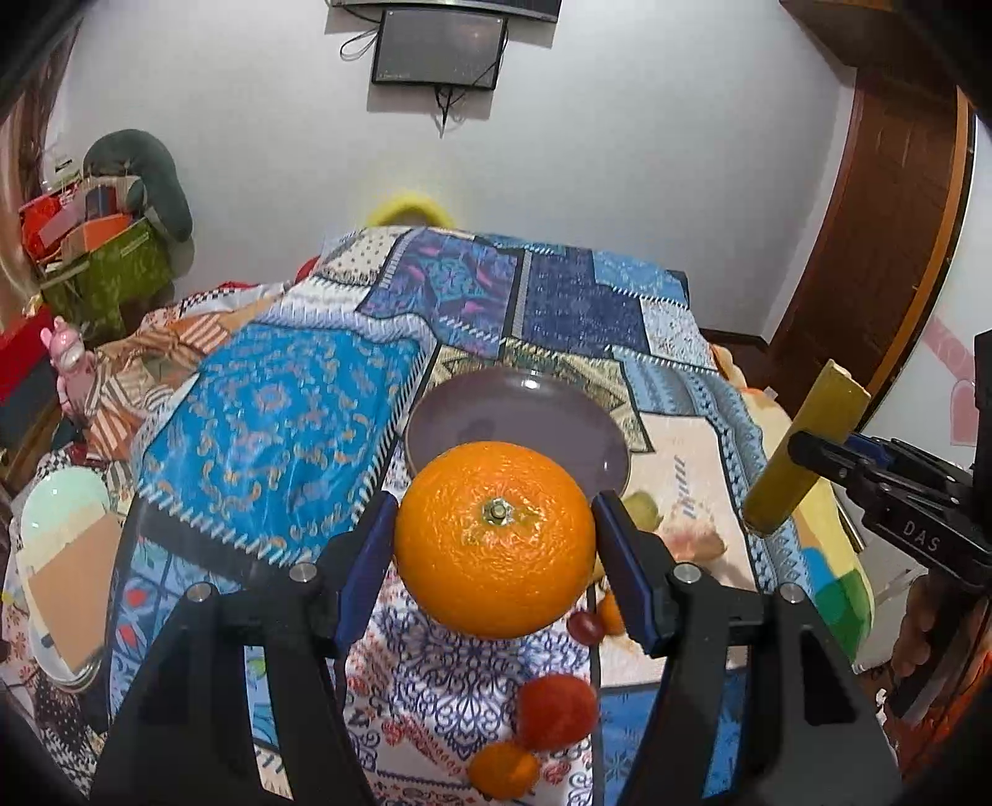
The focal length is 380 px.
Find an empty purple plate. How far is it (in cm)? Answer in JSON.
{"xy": [546, 422], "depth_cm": 36.2}
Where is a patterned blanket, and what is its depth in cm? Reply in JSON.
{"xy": [279, 422], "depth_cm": 27.1}
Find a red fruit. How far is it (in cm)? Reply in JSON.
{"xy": [555, 710], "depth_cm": 14.5}
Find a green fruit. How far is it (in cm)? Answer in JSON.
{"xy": [642, 512], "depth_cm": 24.3}
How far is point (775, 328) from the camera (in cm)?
185.5
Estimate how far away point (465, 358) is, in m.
0.436
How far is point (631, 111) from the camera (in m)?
1.050
